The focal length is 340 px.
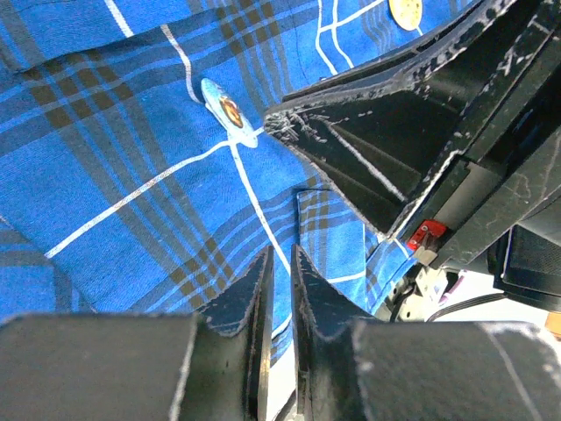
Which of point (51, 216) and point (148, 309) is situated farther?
point (148, 309)

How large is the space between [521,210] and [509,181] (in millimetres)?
11

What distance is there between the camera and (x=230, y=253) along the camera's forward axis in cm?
20.4

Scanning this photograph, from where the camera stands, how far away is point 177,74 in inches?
6.73

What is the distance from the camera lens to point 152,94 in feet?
0.53

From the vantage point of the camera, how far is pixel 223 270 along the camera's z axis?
0.20 m

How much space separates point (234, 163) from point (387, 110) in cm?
10.4

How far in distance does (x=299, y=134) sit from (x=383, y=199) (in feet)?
0.15

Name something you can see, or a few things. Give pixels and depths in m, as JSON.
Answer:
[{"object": "brooch", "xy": [230, 112], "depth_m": 0.186}, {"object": "garment", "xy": [132, 176], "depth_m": 0.164}]

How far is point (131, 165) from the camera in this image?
6.40 inches

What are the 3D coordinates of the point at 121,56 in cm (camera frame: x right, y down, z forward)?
(-7.3, -6.9, 15.2)

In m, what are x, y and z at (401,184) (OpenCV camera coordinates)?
(0.044, -0.010, 0.129)

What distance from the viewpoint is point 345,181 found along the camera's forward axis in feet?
0.49

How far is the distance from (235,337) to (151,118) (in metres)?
0.13

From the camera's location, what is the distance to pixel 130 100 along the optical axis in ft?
0.51

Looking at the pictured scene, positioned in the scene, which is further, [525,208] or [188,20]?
[188,20]

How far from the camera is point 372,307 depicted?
0.952 feet

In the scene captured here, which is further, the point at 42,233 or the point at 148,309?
the point at 148,309
